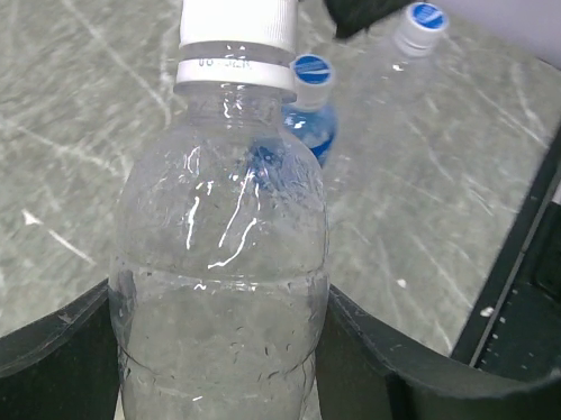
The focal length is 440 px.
Input: To grab the blue-labelled bottle near 310,118 from the side while staying clear of the cap near 425,23, approach from its left or right side, camera's view? Answer in JSON.
Output: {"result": "left"}
Input: If a sheet were pulled sideways across the picture so it covered the cap near 425,23 before the blue-labelled bottle near 310,118, which side would it come from, left or right? Answer in JSON.
Output: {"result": "right"}
